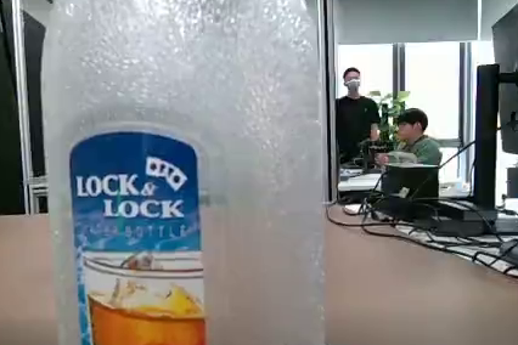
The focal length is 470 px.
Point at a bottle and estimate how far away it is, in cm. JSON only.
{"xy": [183, 94], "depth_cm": 11.6}
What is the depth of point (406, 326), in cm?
43.6
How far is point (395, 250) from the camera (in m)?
0.749
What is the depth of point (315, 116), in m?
0.142
